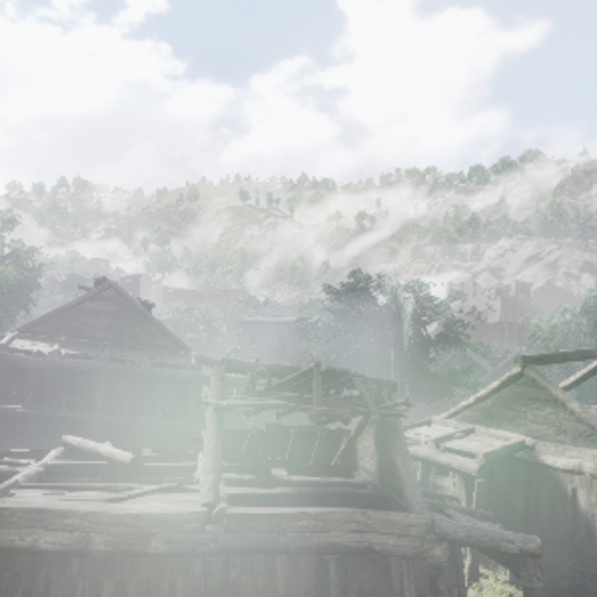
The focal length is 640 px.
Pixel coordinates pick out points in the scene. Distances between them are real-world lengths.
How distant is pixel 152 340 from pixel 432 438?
50.7ft

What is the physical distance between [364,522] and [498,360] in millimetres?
46192

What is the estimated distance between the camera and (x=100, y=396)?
2894 centimetres

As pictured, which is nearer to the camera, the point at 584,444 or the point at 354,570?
the point at 354,570

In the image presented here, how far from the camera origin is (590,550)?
20100mm

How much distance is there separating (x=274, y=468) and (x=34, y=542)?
26.8 feet

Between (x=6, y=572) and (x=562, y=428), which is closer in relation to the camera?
(x=6, y=572)

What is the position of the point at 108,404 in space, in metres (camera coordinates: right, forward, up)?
(-9.19, 31.01, -5.13)

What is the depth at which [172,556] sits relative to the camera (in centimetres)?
1287

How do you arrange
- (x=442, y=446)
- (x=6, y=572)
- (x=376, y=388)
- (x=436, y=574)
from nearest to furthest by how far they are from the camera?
(x=6, y=572) < (x=436, y=574) < (x=376, y=388) < (x=442, y=446)

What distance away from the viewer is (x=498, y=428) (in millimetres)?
23651

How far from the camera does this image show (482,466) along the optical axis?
2138 centimetres

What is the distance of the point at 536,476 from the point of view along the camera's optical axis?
2207 cm

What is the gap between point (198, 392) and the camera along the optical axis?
32.4m

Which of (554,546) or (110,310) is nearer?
(554,546)

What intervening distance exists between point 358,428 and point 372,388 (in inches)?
145

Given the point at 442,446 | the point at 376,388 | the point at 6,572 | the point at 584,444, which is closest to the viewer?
the point at 6,572

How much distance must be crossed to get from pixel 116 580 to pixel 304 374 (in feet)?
21.2

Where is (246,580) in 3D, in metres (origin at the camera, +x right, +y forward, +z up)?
(-1.04, 13.00, -5.64)

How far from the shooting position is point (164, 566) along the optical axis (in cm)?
1285

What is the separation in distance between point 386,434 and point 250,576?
211 inches

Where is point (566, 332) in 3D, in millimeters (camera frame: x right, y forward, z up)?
(18137, 43729, -2317)

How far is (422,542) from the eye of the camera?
13.5 metres
